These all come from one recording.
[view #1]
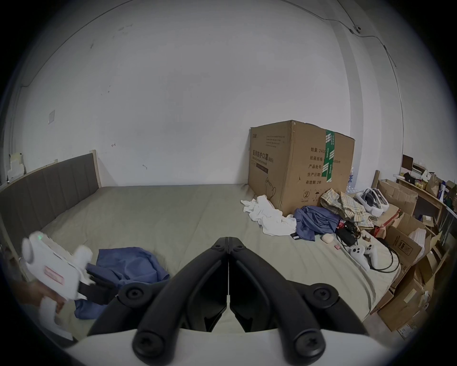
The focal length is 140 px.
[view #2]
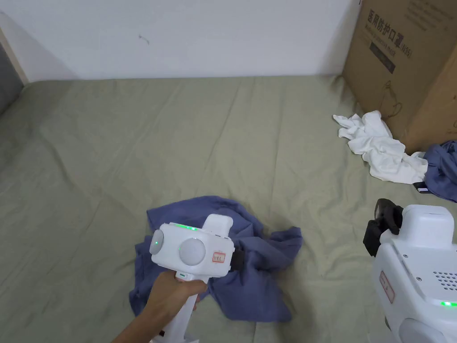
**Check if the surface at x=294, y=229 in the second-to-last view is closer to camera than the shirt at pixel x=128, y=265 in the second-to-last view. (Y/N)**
N.

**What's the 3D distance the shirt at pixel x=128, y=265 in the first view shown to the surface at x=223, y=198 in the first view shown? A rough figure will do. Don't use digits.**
Six hundred seventy-five millimetres.

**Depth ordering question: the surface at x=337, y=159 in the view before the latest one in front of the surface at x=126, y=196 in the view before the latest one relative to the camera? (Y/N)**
Y.

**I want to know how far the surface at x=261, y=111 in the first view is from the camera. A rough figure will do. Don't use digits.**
One thousand forty-five millimetres.

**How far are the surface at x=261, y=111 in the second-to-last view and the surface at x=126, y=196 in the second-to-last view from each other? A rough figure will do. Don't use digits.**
One thousand two hundred eighty-four millimetres.

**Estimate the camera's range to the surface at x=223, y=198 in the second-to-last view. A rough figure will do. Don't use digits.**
Eight hundred ninety millimetres.

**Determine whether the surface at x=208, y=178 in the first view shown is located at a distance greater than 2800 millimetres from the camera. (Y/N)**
N.

